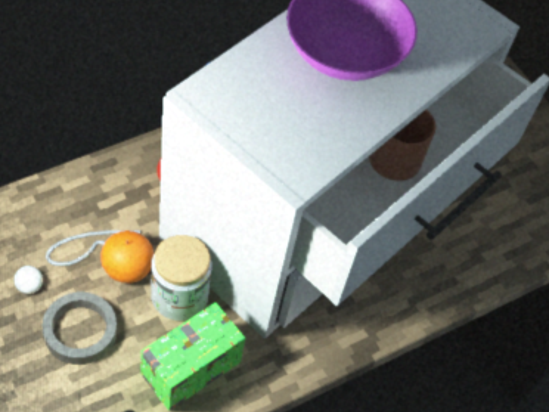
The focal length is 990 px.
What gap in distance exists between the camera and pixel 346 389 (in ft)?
7.133

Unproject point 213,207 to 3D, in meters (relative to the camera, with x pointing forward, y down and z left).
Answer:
(1.293, 0.002, 0.080)

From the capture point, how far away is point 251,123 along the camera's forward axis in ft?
3.965

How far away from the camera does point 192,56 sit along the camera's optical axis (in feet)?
8.727

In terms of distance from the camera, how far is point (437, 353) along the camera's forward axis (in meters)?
2.249

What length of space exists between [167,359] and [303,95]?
0.386 metres

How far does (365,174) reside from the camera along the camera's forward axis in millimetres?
1379

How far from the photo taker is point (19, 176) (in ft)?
7.821

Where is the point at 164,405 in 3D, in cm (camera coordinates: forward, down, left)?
(134.3, 27.1, 14.9)

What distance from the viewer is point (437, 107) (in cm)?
146.2

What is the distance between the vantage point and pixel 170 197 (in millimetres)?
1370

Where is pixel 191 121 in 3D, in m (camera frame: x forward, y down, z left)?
(1.201, -0.102, 0.101)

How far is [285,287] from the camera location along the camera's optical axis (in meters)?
1.337

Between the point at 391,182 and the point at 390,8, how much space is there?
238 mm
